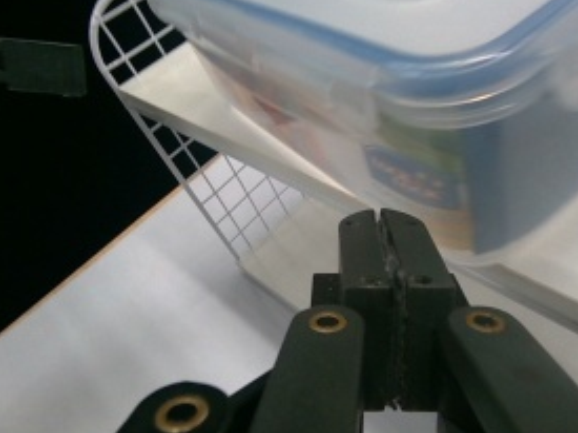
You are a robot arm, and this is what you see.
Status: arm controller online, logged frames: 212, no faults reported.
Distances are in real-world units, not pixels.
**Question:** I'd like to know the distance between the spot at pixel <490, 104> and the spot at pixel <219, 307>. Round it. Reply in plain English.
**Answer:** 36cm

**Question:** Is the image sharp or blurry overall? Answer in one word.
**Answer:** Blurry

**Question:** Distance of the spot at pixel <452, 318> relative to the container seen at <442, 74>? Round it. Reply in plain English.
**Answer:** About 6cm.

**Question:** The spot at pixel <452, 318> nearer to the lens than the container seen at <442, 74>? Answer yes or no.
**Answer:** Yes.

**Question:** i need the depth for the spot at pixel <219, 307>
Round it. Reply in plain English.
**Answer:** 43cm.

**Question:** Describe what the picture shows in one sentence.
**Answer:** A dark robotic gripper with closed jaws is in front of a clear plastic container with a blue-edged lid, which sits on a white shelf with wire mesh sides above a white surface.

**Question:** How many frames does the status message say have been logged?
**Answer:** 212 frames

